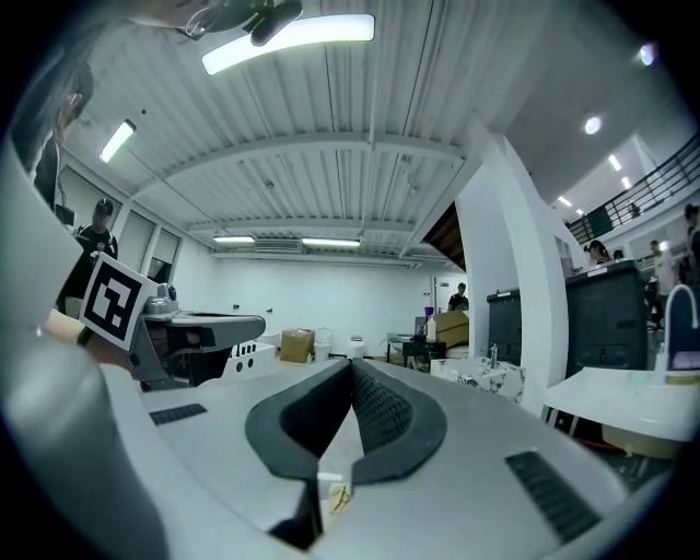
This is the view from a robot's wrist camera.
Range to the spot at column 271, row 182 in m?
Roughly 2.15 meters.

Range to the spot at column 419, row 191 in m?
Roughly 2.21 meters.

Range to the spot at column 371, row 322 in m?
Roughly 4.18 meters.

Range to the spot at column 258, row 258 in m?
Roughly 4.59 meters.

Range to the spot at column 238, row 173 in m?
Roughly 1.90 meters.

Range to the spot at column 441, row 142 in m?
Roughly 1.38 meters.

